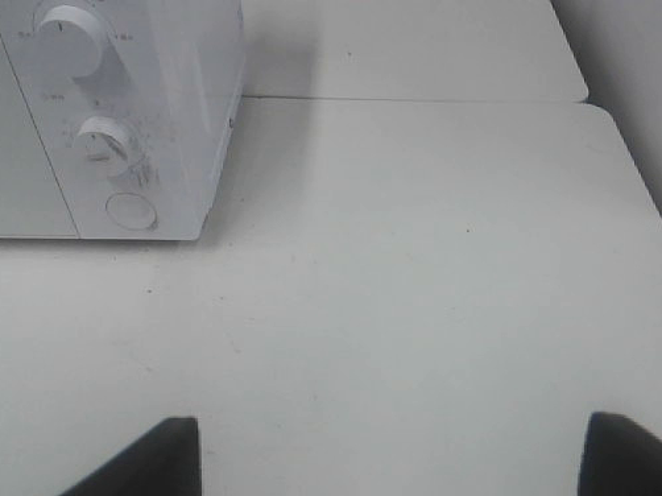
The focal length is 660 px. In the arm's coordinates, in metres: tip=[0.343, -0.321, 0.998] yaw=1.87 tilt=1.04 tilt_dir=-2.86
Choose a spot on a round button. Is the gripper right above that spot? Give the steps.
Round button: at (132, 211)
Going straight down, the gripper lands: below the picture
Error right in the picture ≈ -0.179 m
Error up in the picture ≈ 0.312 m
Picture right, in the arm's axes = (cos(yaw), sin(yaw)) = (cos(1.87), sin(1.87)) = (-0.295, 0.956)
Picture up, in the arm's axes = (-sin(yaw), cos(yaw)) = (-0.956, -0.295)
Move = error right * picture right + error up * picture up = -0.179 * (-0.295, 0.956) + 0.312 * (-0.956, -0.295) = (-0.245, -0.263) m
New position = tip + move = (0.343, -0.321) + (-0.245, -0.263) = (0.098, -0.584) m
Distance to move = sqrt((-0.245)^2 + (-0.263)^2) = 0.359 m
Lined up (within 0.02 m)? 0.359 >= 0.02, so no
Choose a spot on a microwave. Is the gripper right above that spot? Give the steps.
Microwave: at (106, 99)
Going straight down, the gripper lands: below the picture
Error right in the picture ≈ -0.175 m
Error up in the picture ≈ 0.320 m
Picture right, in the arm's axes = (cos(yaw), sin(yaw)) = (cos(1.87), sin(1.87)) = (-0.295, 0.956)
Picture up, in the arm's axes = (-sin(yaw), cos(yaw)) = (-0.956, -0.295)
Move = error right * picture right + error up * picture up = -0.175 * (-0.295, 0.956) + 0.320 * (-0.956, -0.295) = (-0.254, -0.262) m
New position = tip + move = (0.343, -0.321) + (-0.254, -0.262) = (0.089, -0.583) m
Distance to move = sqrt((-0.254)^2 + (-0.262)^2) = 0.365 m
Lined up (within 0.02 m)? 0.365 >= 0.02, so no
